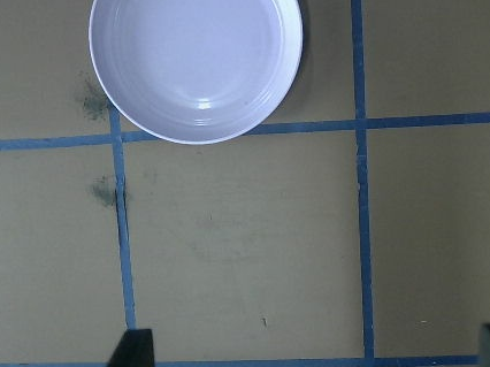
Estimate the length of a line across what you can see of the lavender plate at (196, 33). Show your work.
Actual span ≈ 19.8 cm
Edge pixels: (89, 34), (303, 34)
Span in pixels = 303 - 89 = 214 px
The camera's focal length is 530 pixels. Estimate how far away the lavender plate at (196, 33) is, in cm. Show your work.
Distance = focal length * actual span / span in pixels = 530 * 19.8 / 214 = 49.0 cm
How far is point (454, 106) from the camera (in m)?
0.501
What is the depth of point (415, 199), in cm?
51.2
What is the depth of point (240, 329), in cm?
53.7
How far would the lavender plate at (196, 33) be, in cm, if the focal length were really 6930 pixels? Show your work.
Distance = focal length * actual span / span in pixels = 6930 * 19.8 / 214 = 641.2 cm
